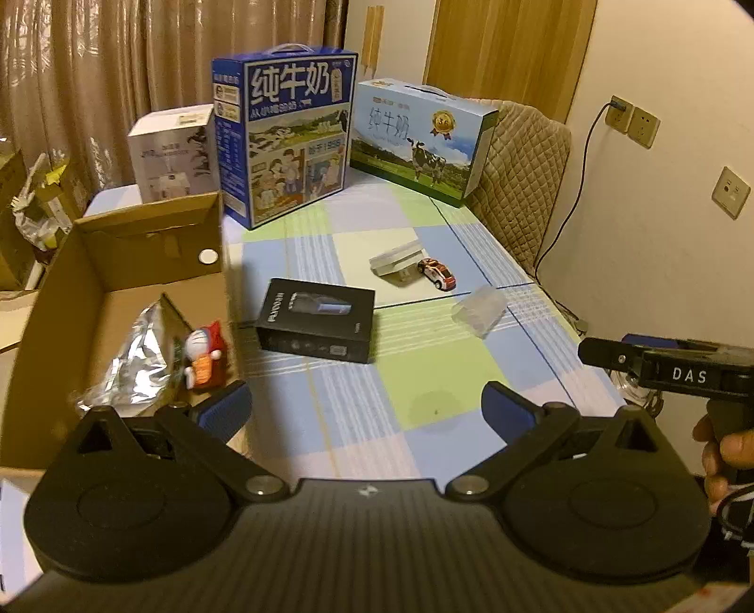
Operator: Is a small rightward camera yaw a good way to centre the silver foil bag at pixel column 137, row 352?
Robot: No.
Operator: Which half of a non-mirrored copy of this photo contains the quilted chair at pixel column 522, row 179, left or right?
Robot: Right.
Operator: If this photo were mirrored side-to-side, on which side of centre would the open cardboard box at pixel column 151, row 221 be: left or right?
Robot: Right.
